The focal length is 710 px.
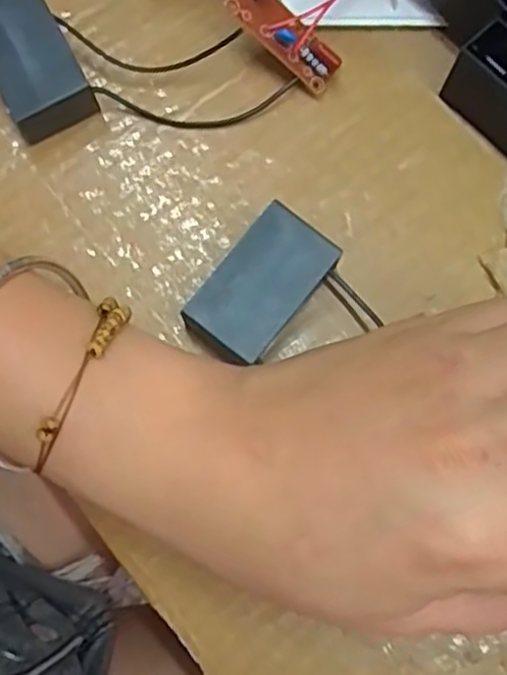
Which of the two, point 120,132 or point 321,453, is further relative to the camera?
point 120,132

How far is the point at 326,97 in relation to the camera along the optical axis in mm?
250

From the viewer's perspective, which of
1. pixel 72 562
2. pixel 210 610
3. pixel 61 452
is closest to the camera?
pixel 61 452

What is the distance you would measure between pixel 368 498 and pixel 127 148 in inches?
5.97

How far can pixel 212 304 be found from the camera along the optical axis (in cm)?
21.8

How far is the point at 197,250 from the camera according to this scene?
0.787 ft

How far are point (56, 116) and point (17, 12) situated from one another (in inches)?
1.45

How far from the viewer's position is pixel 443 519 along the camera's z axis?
0.495 ft

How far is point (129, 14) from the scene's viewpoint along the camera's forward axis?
258 mm

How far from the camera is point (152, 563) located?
0.717 feet

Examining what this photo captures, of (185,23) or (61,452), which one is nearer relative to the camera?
(61,452)

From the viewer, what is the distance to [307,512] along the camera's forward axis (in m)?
0.163

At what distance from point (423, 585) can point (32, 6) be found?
0.727 feet

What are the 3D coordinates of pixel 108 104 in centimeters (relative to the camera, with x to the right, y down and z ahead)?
(-5.1, -8.3, 24.8)

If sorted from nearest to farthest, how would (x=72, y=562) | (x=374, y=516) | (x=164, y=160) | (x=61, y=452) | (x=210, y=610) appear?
(x=374, y=516) < (x=61, y=452) < (x=210, y=610) < (x=164, y=160) < (x=72, y=562)

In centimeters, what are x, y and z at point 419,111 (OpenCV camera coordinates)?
(5.9, -8.1, 25.1)

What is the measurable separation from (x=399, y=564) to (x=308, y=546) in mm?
20

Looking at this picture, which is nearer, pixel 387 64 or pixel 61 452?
pixel 61 452

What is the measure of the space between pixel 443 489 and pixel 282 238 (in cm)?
10.1

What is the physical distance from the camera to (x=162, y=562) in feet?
0.718

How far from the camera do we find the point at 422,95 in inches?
9.95

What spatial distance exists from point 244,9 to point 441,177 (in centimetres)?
8.8

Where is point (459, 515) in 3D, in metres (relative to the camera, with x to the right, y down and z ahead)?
(0.044, 0.038, 0.150)
